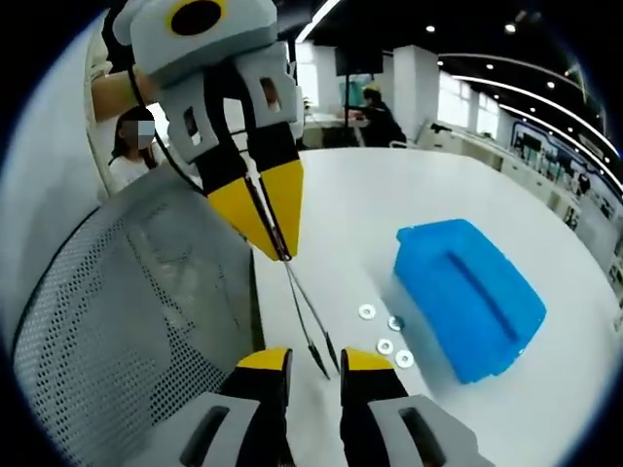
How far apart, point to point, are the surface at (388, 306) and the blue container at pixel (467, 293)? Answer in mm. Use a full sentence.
The blue container at pixel (467, 293) lies at a distance from the surface at (388, 306) of about 105 millimeters.

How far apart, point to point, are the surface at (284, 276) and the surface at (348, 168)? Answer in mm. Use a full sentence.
The surface at (348, 168) lies at a distance from the surface at (284, 276) of about 385 millimeters.

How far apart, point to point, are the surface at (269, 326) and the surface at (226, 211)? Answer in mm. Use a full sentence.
The surface at (226, 211) lies at a distance from the surface at (269, 326) of about 125 millimeters.

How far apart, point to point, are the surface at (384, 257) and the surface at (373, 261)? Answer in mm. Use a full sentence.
The surface at (373, 261) lies at a distance from the surface at (384, 257) of about 18 millimeters.

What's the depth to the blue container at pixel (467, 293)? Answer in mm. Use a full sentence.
As far as I can tell, the blue container at pixel (467, 293) is 187 millimeters from the camera.

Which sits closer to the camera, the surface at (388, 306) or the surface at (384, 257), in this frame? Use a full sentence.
Between the surface at (388, 306) and the surface at (384, 257), the one closer to the camera is the surface at (388, 306).

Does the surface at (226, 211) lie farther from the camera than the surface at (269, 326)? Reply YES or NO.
NO

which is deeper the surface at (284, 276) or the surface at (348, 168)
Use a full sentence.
Depth comparison of the surface at (284, 276) and the surface at (348, 168): the farther is the surface at (348, 168).

